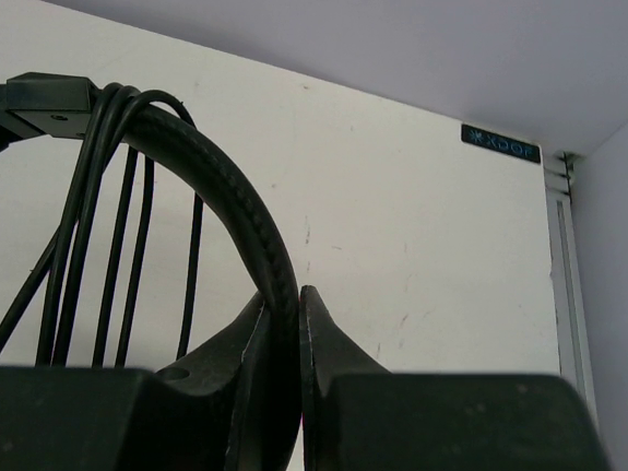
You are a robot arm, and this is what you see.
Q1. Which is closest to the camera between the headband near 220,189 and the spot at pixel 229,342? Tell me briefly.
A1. The closer one is the spot at pixel 229,342.

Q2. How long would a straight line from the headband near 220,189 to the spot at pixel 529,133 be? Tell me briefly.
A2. I'd say 22 inches.

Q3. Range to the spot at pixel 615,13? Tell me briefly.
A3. I'd say 17 inches.

